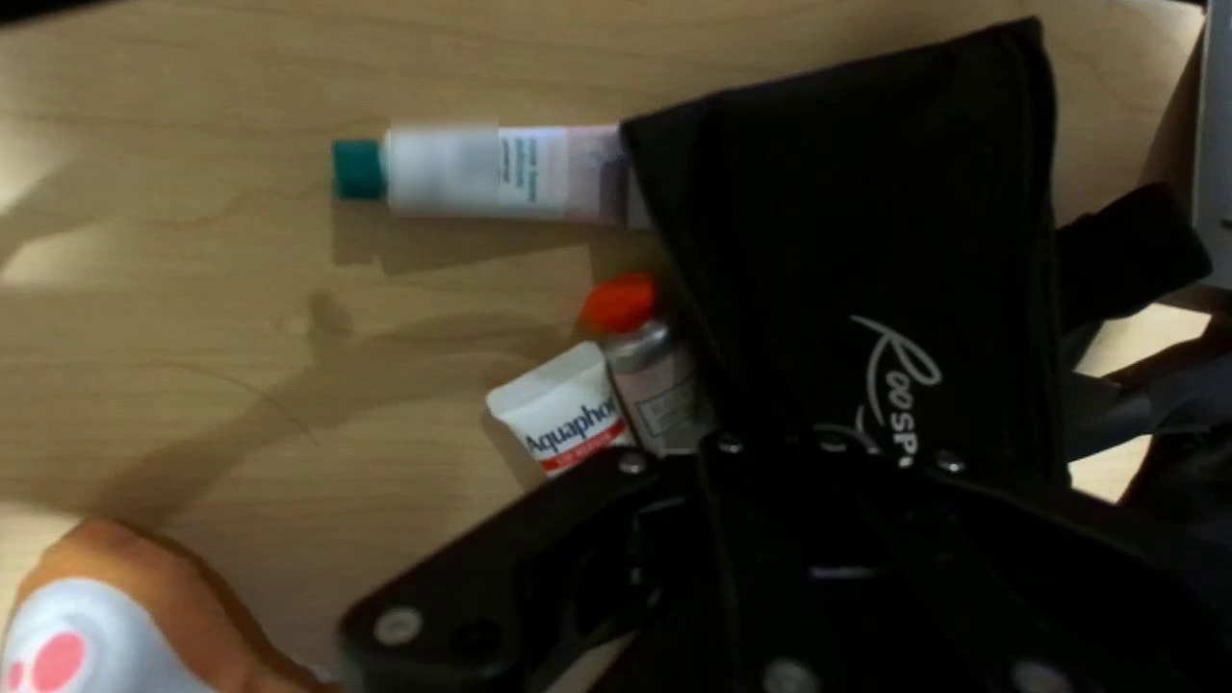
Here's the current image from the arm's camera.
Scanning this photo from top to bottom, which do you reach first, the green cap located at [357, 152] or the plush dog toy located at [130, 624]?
The green cap

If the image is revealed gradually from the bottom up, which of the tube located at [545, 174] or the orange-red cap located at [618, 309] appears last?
The tube

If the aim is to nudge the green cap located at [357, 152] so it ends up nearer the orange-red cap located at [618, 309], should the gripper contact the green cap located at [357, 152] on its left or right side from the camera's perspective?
Left

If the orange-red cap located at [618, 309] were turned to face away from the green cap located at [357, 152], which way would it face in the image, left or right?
Right

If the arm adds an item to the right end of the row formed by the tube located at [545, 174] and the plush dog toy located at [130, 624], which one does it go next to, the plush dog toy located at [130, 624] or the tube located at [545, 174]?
The tube

